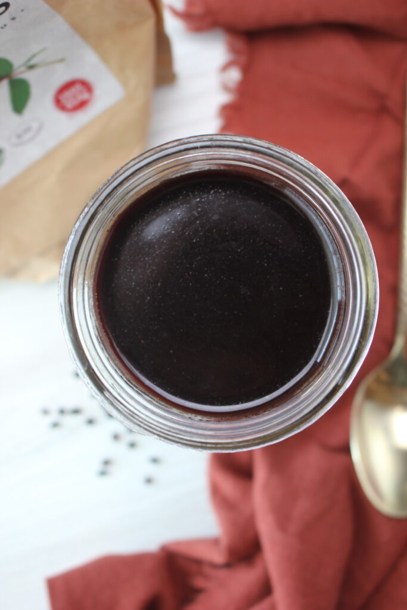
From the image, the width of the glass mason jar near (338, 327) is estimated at nine centimetres.
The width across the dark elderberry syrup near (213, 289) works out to six centimetres.
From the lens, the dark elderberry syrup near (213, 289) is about twenty-three centimetres away.
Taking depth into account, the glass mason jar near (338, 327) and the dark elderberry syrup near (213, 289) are four centimetres apart.
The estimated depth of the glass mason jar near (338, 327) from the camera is twenty-three centimetres.
